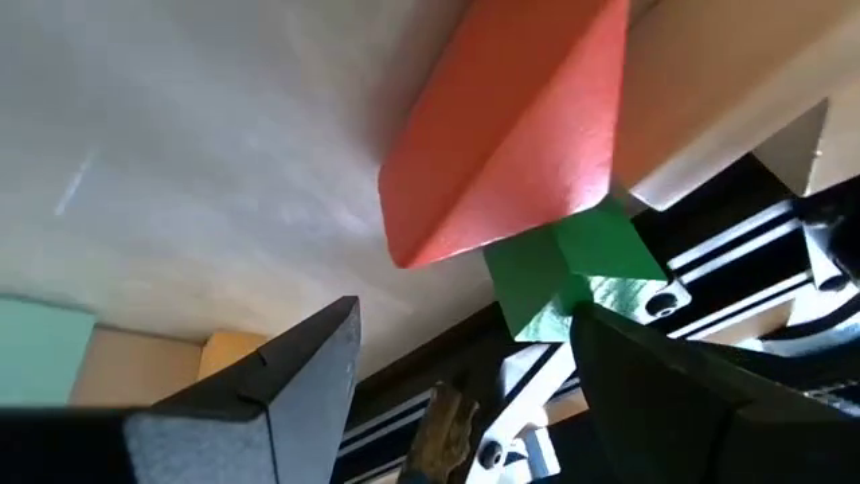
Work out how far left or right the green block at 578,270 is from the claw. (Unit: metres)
0.025 metres right
